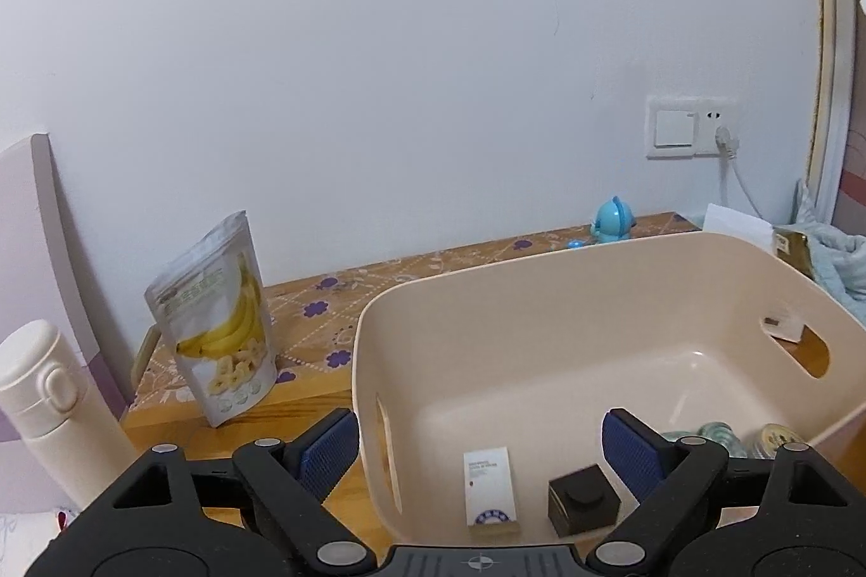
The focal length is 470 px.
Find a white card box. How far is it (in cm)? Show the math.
Position in the image: (491, 488)
Edges: (464, 492), (513, 488)
Size in pixels = sqrt((513 - 464)**2 + (492 - 488)**2) = 49 px
True size ~ 3.1 cm
Depth = focal length * true size / size in pixels = 470 * 3.1 / 49 = 29.7 cm
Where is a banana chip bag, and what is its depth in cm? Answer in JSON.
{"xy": [220, 326], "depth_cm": 34.5}
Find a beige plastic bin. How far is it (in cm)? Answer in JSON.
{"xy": [673, 250], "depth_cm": 35.0}
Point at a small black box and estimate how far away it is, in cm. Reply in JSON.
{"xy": [585, 500], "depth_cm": 24.0}
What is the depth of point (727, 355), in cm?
36.9
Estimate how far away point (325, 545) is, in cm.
6.2
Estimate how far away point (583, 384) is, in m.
0.380
